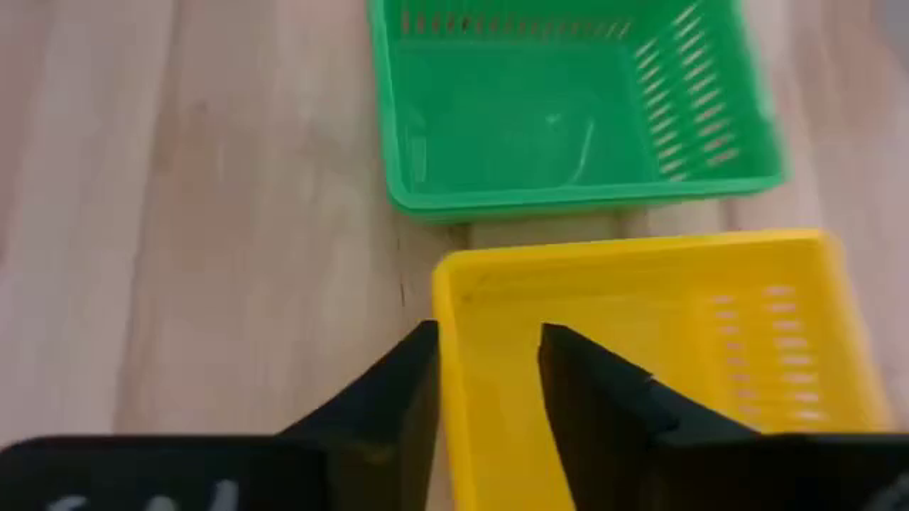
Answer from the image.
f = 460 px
> After the wrist spins the camera 180 degrees about its viewing axis, where does the yellow basket at (720, 310) appear, left or right?
left
> Moving the yellow basket at (720, 310) away from the photo's centre by pushing: which side is the pusher on, right or left?
left
